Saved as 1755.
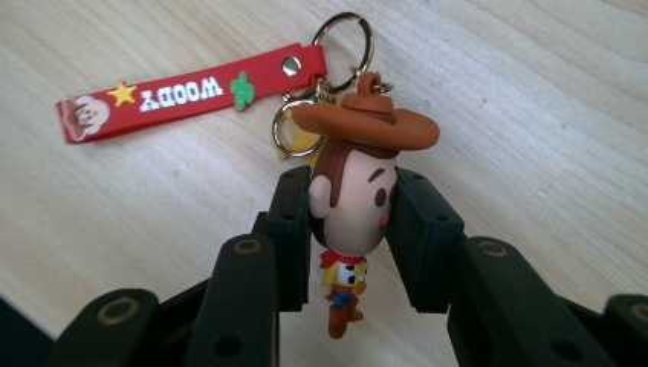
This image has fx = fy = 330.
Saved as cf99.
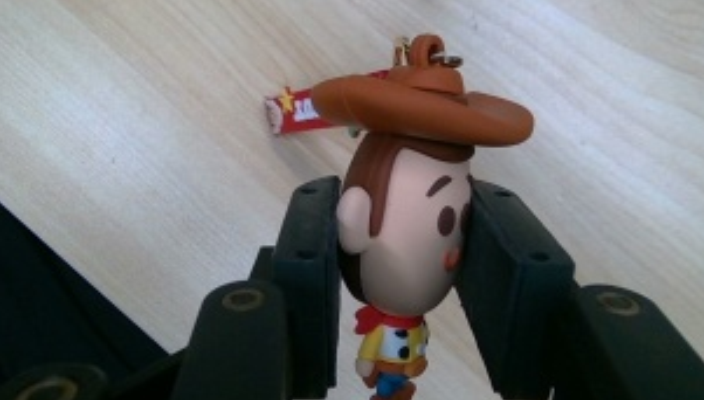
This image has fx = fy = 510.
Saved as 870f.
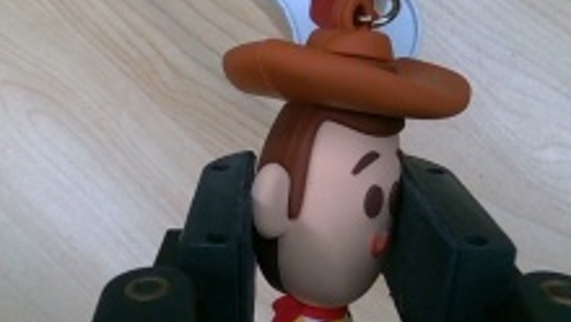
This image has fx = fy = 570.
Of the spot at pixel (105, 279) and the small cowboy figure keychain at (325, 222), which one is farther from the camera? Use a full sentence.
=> In this photo, of the small cowboy figure keychain at (325, 222) and the spot at pixel (105, 279), the more distant one is the spot at pixel (105, 279).
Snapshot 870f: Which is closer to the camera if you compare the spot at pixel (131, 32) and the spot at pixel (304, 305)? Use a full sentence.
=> The spot at pixel (131, 32) and the spot at pixel (304, 305) differ in depth, and the closer of them is the spot at pixel (304, 305).
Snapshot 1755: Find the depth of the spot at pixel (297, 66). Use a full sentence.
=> From the lens, the spot at pixel (297, 66) is about 130mm away.
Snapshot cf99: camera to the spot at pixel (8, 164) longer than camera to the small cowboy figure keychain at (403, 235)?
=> Yes.
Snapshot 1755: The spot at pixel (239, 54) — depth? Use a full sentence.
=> Relative to the camera, the spot at pixel (239, 54) sits at a depth of 138mm.
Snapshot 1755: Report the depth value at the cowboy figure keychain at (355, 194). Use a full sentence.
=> Along the camera's viewing axis, the cowboy figure keychain at (355, 194) is 84mm out.
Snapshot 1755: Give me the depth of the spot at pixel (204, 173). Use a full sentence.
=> Judging by eye, the spot at pixel (204, 173) is 141mm from the camera.
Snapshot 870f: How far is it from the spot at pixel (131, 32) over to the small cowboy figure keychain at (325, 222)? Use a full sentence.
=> The Euclidean distance from the spot at pixel (131, 32) to the small cowboy figure keychain at (325, 222) measures 225mm.
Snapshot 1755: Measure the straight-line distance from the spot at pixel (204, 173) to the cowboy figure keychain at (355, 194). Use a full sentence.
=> From the spot at pixel (204, 173) to the cowboy figure keychain at (355, 194) it is 82mm.
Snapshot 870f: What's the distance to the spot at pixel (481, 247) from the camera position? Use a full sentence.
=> The distance from the camera to the spot at pixel (481, 247) comes out to 73mm.
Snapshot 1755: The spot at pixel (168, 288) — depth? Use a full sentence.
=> From the lens, the spot at pixel (168, 288) is about 144mm away.
